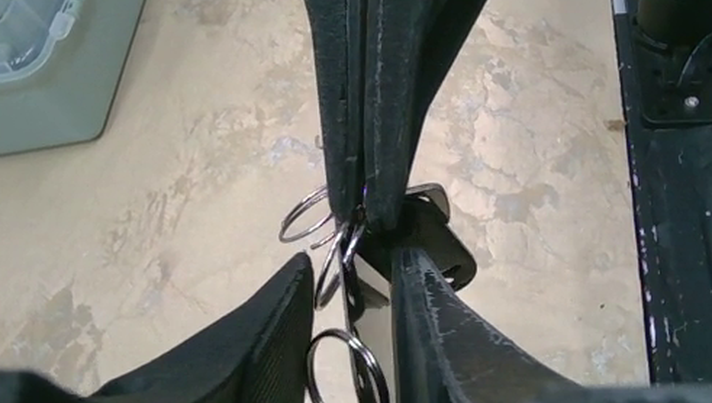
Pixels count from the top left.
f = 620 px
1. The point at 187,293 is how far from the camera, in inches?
It's about 19.2 inches away.
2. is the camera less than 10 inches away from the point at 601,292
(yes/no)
no
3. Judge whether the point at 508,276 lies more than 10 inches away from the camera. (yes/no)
yes
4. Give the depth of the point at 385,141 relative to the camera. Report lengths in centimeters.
Roughly 11.6 centimeters.
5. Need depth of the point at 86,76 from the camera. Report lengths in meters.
Roughly 0.573 meters.
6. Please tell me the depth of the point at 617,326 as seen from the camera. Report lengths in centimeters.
Looks like 39.4 centimeters.
